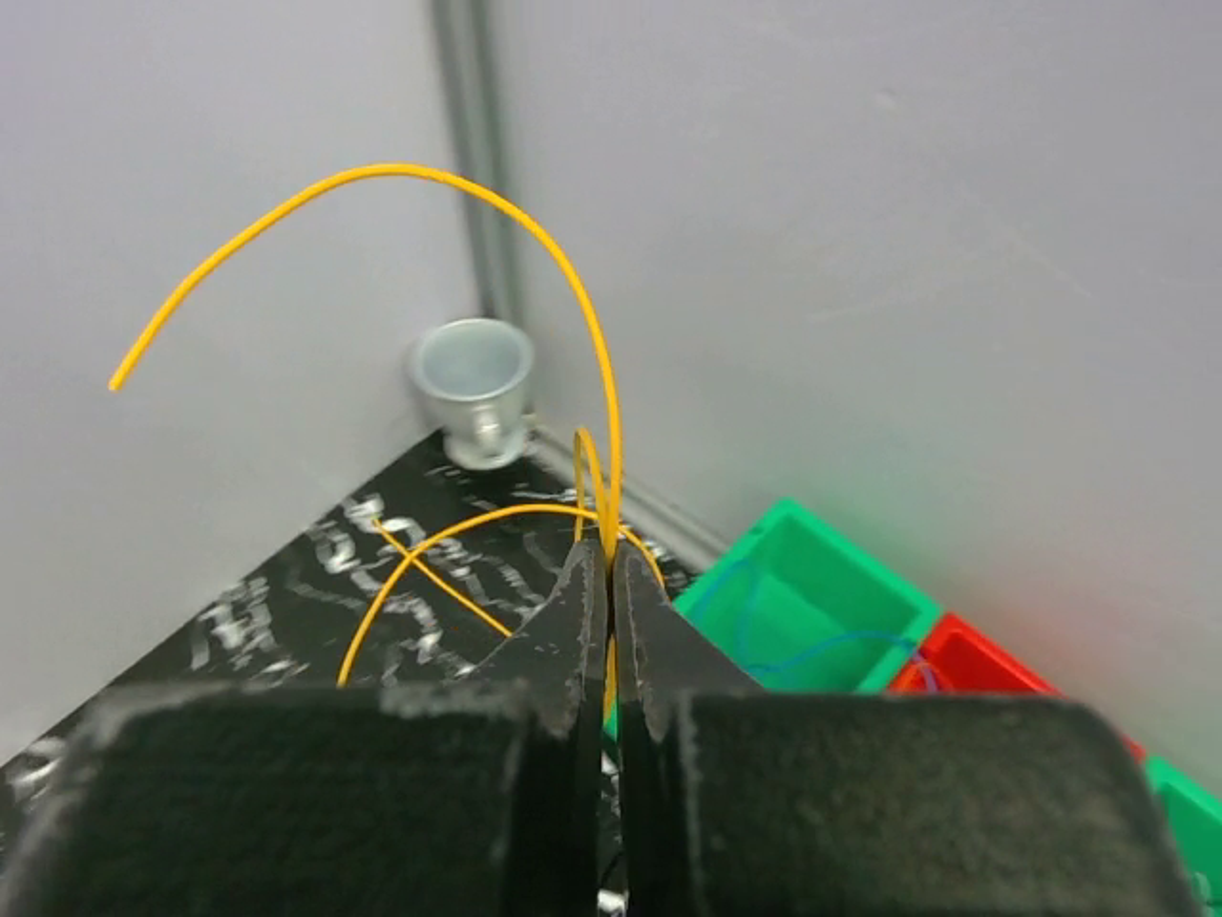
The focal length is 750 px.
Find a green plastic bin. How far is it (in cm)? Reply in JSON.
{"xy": [795, 587], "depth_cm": 53.2}
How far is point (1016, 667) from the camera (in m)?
0.425
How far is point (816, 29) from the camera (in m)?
0.315
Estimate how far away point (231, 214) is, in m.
0.396
